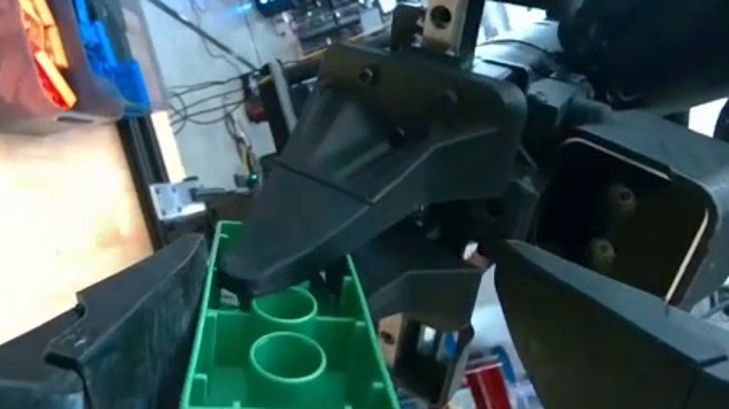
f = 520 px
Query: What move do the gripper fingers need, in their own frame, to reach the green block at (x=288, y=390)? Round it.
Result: Left: 1 centimeter, down: 0 centimeters, back: 3 centimeters
